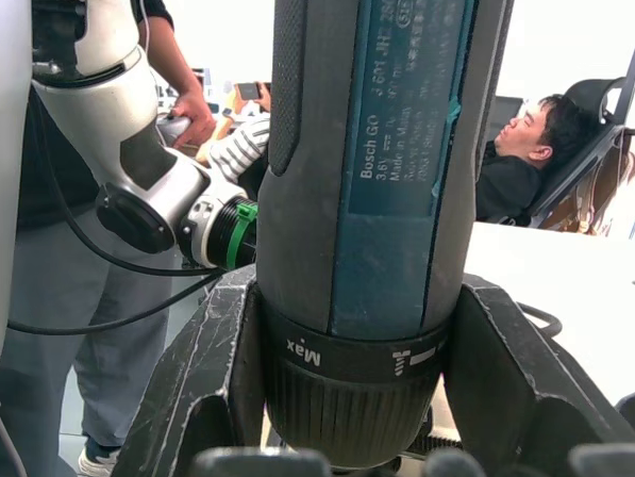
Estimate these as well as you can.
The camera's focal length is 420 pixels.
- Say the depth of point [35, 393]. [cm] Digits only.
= 59.6
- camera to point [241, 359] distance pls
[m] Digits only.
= 0.063
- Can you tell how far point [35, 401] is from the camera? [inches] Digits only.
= 23.7
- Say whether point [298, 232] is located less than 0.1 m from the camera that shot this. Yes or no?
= Yes.
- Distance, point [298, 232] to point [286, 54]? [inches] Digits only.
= 1.1
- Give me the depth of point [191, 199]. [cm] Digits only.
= 31.5
